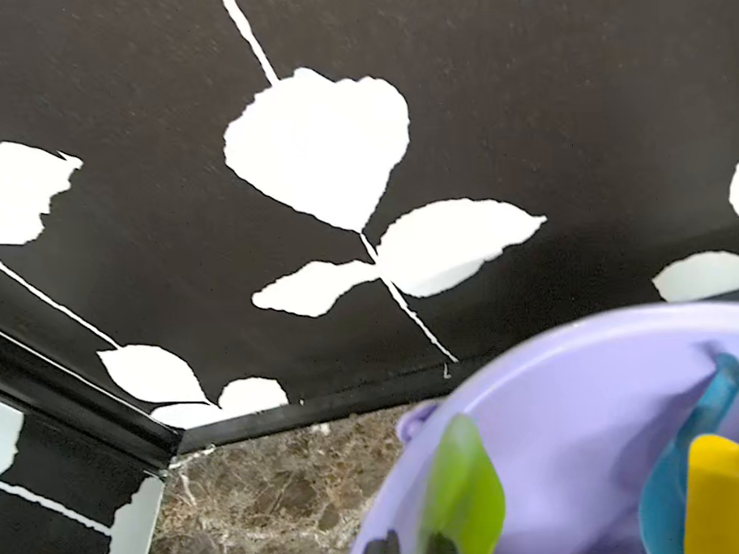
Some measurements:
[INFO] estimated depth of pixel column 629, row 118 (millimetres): 265
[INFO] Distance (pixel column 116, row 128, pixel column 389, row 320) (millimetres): 207
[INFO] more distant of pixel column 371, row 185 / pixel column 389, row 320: pixel column 389, row 320
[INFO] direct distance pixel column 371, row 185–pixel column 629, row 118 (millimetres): 139
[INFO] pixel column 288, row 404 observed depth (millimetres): 489
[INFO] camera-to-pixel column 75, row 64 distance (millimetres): 256
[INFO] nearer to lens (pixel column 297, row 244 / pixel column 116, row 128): pixel column 116, row 128
